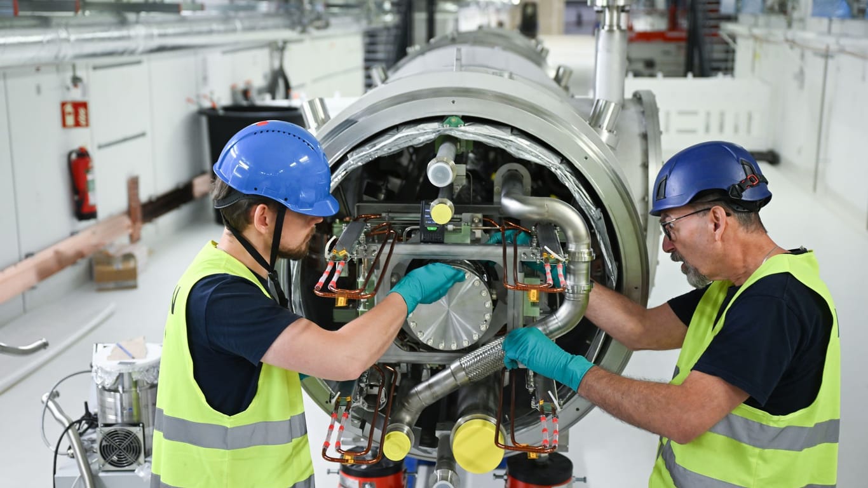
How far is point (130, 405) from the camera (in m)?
2.270
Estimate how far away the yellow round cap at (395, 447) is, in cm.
176.9
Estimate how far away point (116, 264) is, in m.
4.719
